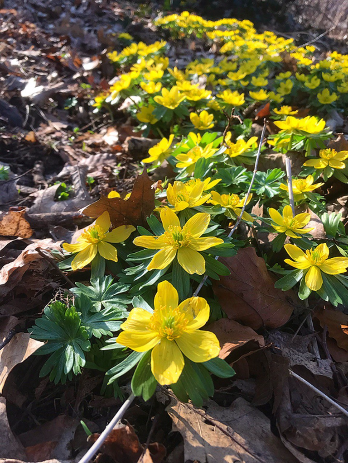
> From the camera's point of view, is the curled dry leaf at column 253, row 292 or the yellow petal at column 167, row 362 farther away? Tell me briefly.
The curled dry leaf, I'd say.
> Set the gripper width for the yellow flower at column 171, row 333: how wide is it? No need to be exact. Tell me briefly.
I'd say 0.03m.
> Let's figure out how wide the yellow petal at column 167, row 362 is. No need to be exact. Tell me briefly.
I'd say 0.01m.
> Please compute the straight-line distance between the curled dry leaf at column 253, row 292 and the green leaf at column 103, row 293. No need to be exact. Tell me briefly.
Just about 0.06m.
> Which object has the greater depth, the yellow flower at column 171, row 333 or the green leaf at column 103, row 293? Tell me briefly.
It would be the green leaf.
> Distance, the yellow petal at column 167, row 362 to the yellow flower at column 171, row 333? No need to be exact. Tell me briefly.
Roughly 0.01m in a straight line.
